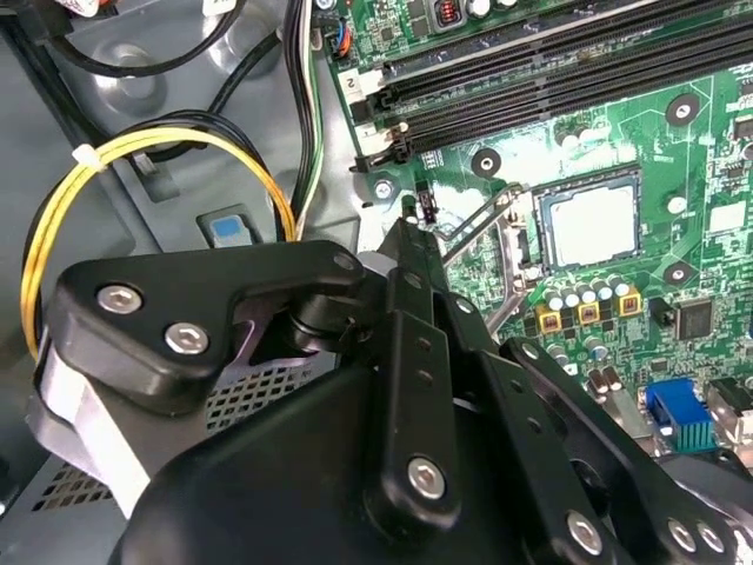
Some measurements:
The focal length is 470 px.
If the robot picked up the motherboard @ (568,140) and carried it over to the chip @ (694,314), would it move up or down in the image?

Down.

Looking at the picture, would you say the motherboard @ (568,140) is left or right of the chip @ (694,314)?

Left.

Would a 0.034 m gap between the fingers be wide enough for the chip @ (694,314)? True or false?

True.

